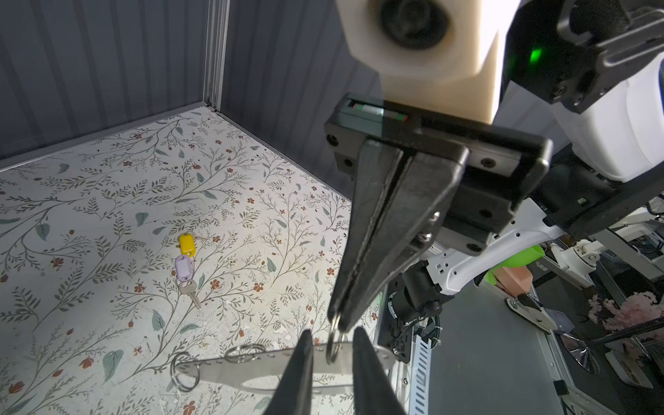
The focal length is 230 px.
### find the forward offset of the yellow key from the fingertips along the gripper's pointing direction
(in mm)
approximately 290mm

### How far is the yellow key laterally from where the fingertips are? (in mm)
left 266mm

